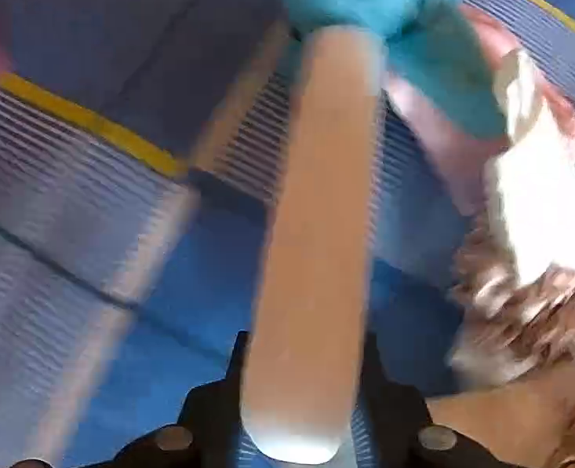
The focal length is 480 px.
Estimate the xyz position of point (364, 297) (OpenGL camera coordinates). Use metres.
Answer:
(0.016, -0.014, -0.101)

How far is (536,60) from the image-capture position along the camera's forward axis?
0.181 meters

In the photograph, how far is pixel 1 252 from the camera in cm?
13.6

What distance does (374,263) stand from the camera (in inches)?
5.93

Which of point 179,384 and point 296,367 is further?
point 179,384

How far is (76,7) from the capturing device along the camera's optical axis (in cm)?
16.1

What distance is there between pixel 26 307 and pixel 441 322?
0.131 m

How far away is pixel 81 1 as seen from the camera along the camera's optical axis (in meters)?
0.161

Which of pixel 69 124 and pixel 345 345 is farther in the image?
pixel 69 124

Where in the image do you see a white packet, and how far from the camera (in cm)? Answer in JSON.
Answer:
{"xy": [539, 206], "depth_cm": 9.4}

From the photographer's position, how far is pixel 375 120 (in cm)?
10.6

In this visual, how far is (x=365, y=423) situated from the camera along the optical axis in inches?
3.53

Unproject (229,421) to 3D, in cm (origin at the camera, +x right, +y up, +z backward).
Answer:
(-1.1, -3.6, -8.7)

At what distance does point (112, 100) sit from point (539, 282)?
142 mm

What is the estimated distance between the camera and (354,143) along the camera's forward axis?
10.1cm

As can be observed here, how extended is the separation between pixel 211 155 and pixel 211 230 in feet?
0.082

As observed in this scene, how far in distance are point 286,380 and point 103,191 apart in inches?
3.45

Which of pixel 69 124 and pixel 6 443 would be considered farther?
pixel 69 124
